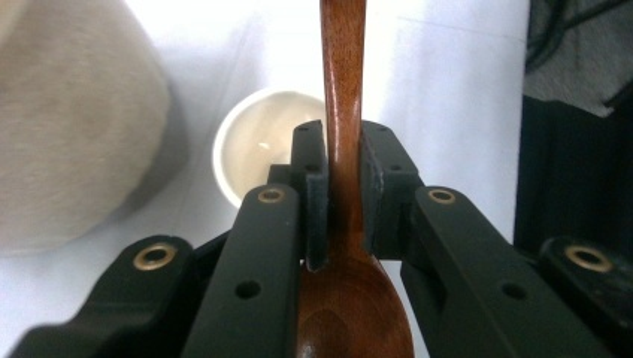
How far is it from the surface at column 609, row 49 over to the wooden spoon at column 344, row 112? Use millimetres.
About 1232 millimetres apart.
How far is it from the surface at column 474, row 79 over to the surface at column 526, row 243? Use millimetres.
About 143 millimetres apart.
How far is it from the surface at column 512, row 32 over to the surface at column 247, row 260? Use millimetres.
About 263 millimetres apart.
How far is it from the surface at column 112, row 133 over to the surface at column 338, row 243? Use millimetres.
About 123 millimetres apart.
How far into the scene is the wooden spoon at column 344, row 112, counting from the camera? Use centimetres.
Its depth is about 9.8 centimetres.
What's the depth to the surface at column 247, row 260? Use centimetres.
Close to 6.1 centimetres.
